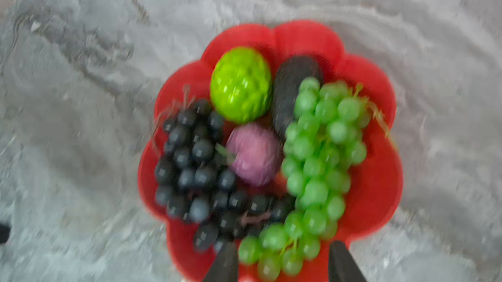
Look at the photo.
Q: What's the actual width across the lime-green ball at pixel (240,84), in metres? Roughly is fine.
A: 0.06 metres.
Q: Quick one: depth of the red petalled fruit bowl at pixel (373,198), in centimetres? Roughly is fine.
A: 23 centimetres.
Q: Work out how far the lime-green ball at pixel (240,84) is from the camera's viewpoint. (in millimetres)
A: 260 millimetres.
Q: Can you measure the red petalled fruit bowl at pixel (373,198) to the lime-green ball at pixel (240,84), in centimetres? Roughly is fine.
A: 15 centimetres.
